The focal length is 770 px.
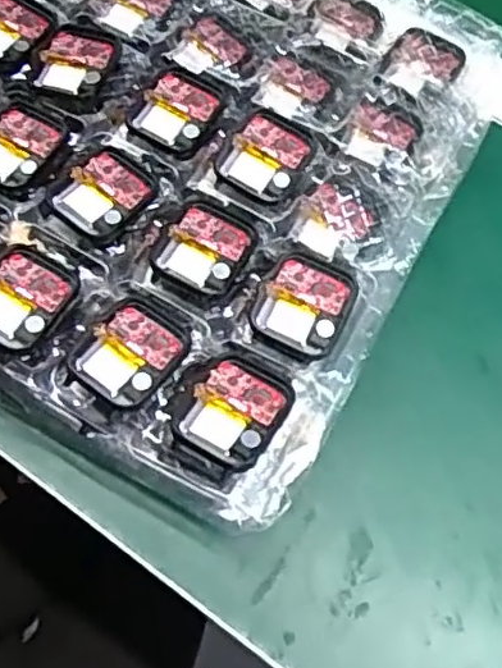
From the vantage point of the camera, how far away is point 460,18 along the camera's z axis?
1.281ft

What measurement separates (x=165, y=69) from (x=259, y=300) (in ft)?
0.41

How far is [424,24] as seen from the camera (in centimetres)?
39.4

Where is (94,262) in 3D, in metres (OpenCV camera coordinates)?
(-0.067, -0.031, 0.326)

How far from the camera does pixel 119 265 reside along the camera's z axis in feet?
1.07

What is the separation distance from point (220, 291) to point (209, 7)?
0.530 feet

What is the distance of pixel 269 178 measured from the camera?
345mm

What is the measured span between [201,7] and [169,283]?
15.7 cm

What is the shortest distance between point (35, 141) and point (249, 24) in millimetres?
130

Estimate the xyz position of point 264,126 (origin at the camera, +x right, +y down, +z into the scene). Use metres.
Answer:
(0.006, -0.098, 0.349)

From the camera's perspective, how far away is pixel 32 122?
1.122ft

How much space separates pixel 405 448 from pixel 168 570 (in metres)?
0.12

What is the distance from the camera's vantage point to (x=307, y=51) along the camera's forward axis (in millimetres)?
377

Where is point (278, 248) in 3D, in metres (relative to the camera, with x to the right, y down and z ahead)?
(0.012, -0.038, 0.336)

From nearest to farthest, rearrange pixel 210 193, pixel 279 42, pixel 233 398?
pixel 233 398, pixel 210 193, pixel 279 42

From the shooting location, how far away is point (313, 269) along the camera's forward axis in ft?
1.09

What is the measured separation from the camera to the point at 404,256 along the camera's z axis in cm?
34.2

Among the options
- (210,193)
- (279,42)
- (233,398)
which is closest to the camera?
(233,398)

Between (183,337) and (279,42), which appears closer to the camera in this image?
(183,337)

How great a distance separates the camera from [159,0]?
38.3 centimetres

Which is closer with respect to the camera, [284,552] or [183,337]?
[183,337]

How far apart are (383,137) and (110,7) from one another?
15.6cm

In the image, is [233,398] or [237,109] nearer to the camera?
[233,398]
